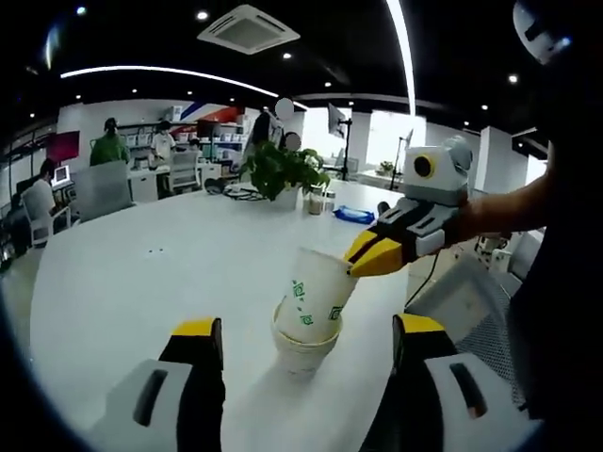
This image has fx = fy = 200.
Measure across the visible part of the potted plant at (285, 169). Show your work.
Real size ≈ 29.4 cm
Opposite edges: (258, 190), (312, 150)
Size in pixels = √((312 − 258)² + (190 − 150)²) = 67 px
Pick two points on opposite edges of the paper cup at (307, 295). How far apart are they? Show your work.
Real size ≈ 5.3 cm
Opposite edges: (286, 289), (342, 307)
Size in pixels = √((342 − 286)² + (307 − 289)²) = 59 px
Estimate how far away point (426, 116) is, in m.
4.18
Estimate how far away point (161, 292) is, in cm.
30.8
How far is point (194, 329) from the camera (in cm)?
7.5
